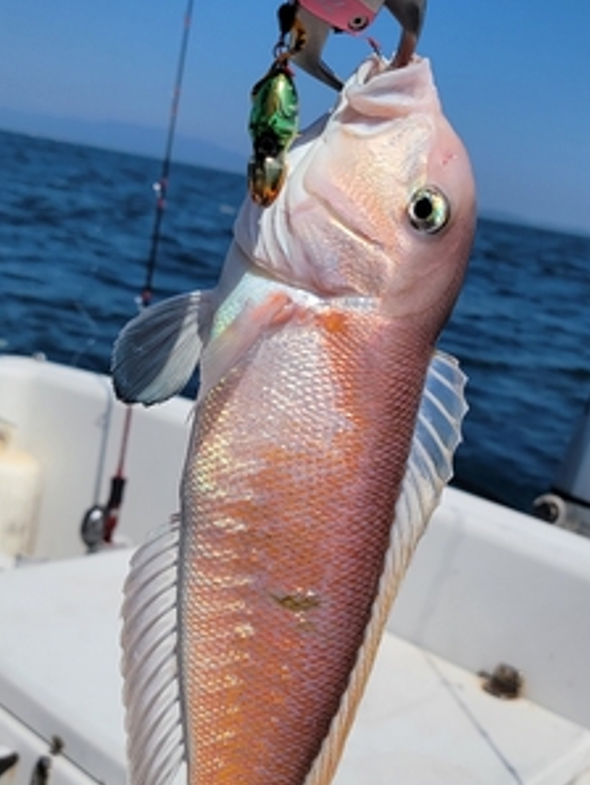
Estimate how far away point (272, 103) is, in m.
0.322
